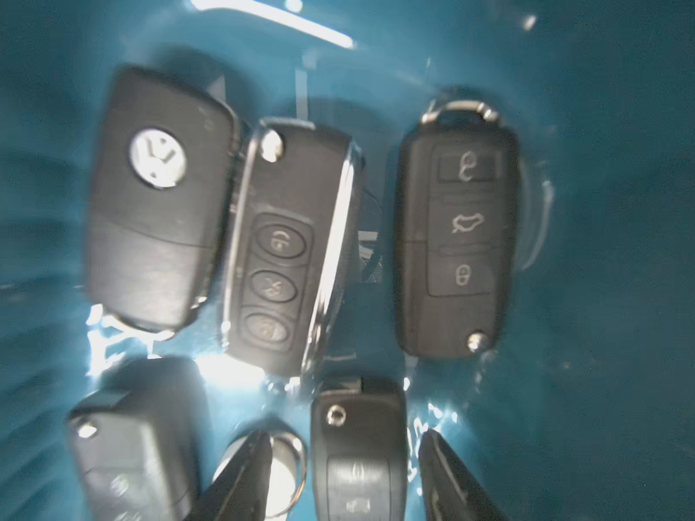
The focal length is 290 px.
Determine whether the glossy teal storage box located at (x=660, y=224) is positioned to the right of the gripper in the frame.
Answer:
Yes.
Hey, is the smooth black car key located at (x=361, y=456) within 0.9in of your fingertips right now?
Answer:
Yes.
